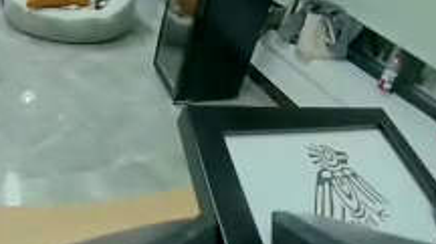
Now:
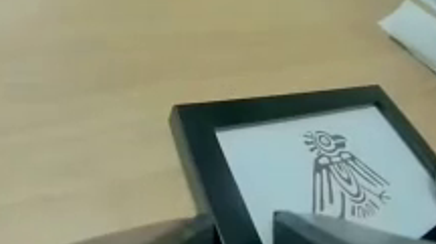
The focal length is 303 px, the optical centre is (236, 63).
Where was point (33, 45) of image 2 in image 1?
out of view
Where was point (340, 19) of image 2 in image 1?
hidden
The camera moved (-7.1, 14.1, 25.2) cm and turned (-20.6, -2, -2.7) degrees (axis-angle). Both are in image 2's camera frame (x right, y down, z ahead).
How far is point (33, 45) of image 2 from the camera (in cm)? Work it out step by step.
Match in image 1: out of view, so can't triangulate
Estimated depth ≈ 17.6 cm
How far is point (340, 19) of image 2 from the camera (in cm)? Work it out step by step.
Match in image 1: hidden, so can't triangulate
Estimated depth ≈ 31.0 cm
